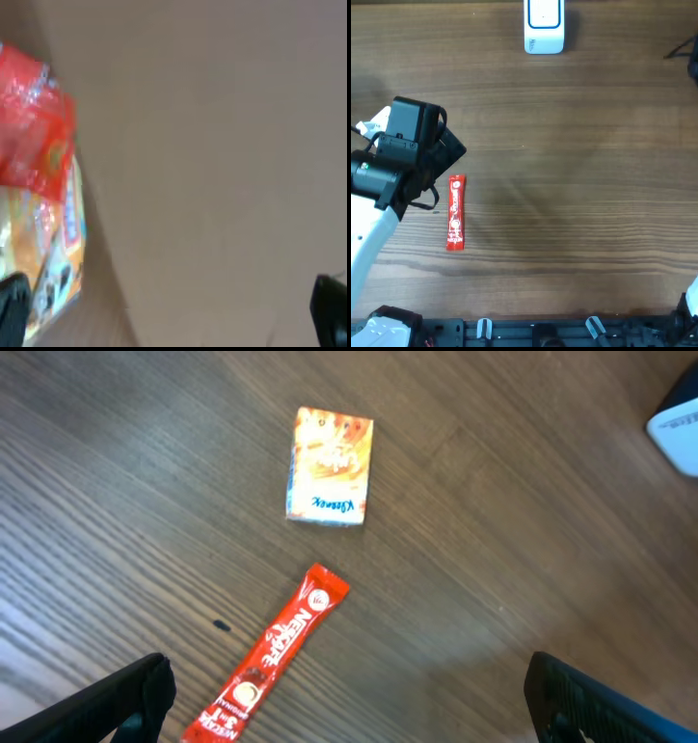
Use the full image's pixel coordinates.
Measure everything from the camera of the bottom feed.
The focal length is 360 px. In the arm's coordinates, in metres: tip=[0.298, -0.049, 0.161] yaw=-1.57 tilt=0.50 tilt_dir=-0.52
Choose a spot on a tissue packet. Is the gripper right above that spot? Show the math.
Tissue packet: at (331, 465)
Spot straight below the gripper: (287, 587)
Offset right in the picture ≈ 0.027 m
Offset up in the picture ≈ 0.086 m
Picture right, in the arm's axes = (cos(yaw), sin(yaw)) = (cos(-1.57), sin(-1.57)) = (0.001, -1.000)
Picture up, in the arm's axes = (-sin(yaw), cos(yaw)) = (1.000, 0.001)
Move = offset right × picture right + offset up × picture up = 0.027 × (0.001, -1.000) + 0.086 × (1.000, 0.001) = (0.086, -0.027) m
Target = tip + move = (0.298, -0.049) + (0.086, -0.027) = (0.384, -0.076) m
Length of the move = √(0.086² + (-0.027)²) = 0.090 m
Lined up (within 0.02 m)? 0.090 ≥ 0.02, so no
